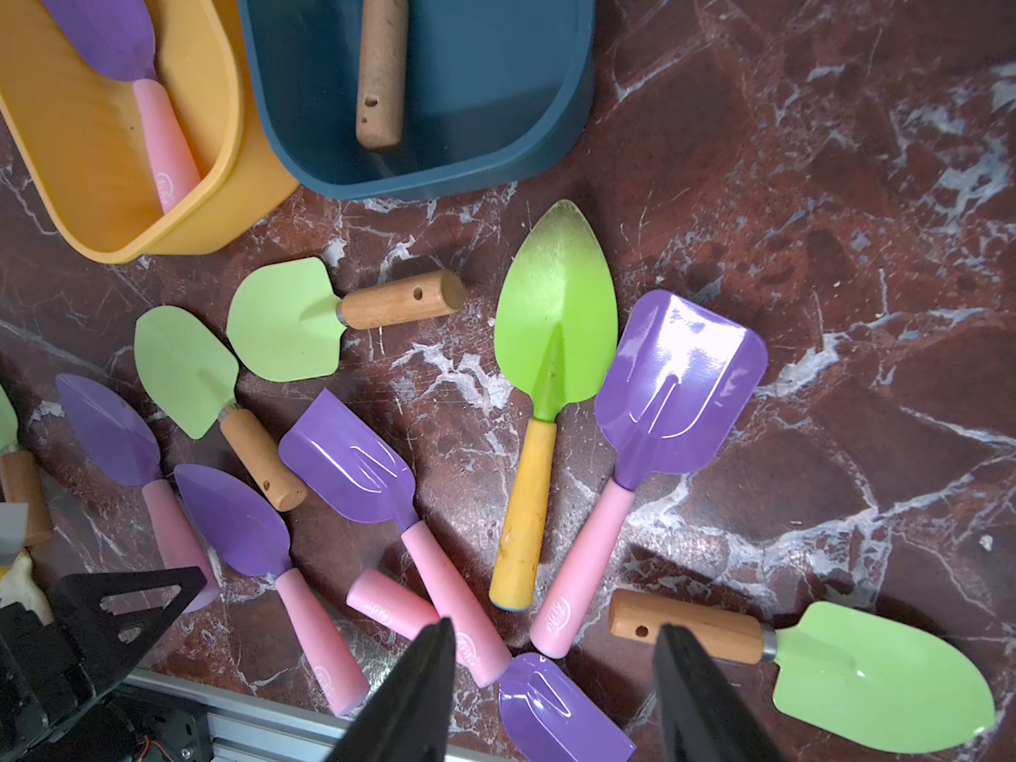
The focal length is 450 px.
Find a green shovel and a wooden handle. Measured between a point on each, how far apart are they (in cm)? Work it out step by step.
Green shovel: at (876, 681), depth ≈ 23.7 cm
Wooden handle: at (731, 635), depth ≈ 23.7 cm
Difference across the image ≈ 8.0 cm
Depth difference = 23.7 − 23.7 = 0.0 cm
Total distance = √(difference across the image² + depth difference²) = √(8.0² + 0.0²) = 8.0 cm
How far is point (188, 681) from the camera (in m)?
0.41
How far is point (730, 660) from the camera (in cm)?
26.3
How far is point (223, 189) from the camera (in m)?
0.24
